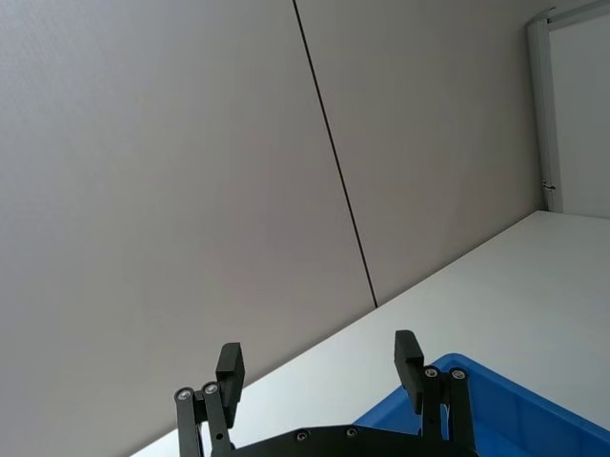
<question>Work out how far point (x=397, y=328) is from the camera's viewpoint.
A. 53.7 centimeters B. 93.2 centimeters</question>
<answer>A</answer>
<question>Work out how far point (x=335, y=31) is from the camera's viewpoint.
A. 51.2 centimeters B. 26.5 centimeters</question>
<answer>A</answer>
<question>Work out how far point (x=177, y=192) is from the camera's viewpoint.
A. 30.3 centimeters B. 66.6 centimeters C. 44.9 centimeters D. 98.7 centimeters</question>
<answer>C</answer>
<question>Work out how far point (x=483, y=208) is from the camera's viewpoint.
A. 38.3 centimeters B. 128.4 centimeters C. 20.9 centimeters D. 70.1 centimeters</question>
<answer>D</answer>
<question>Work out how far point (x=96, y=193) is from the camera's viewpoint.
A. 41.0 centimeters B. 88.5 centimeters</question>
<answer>A</answer>
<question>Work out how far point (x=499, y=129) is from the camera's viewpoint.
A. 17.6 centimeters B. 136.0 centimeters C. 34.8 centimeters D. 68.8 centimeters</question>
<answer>D</answer>
